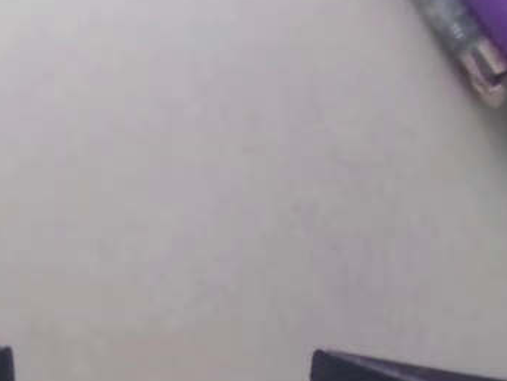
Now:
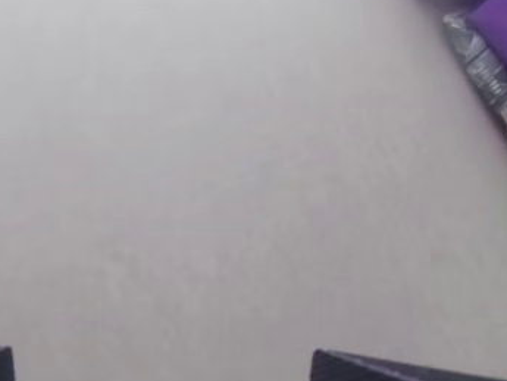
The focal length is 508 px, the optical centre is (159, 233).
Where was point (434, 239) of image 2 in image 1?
[382, 211]
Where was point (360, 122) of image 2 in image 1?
[292, 79]
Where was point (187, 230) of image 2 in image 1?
[68, 234]
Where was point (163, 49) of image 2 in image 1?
[40, 12]
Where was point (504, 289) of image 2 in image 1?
[466, 260]
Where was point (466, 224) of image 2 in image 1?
[422, 190]
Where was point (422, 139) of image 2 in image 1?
[369, 93]
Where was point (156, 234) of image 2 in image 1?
[30, 243]
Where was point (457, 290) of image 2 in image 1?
[410, 268]
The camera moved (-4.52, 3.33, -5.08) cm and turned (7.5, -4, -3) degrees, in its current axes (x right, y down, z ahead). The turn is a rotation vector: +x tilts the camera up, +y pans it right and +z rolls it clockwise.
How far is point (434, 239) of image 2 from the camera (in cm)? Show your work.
In image 1: (382, 211)
Lens distortion: too large to triangulate
Depth by eye ~ 38.6 cm
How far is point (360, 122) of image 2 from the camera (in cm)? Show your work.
In image 1: (292, 79)
Lens distortion: too large to triangulate
Depth by eye ~ 38.4 cm
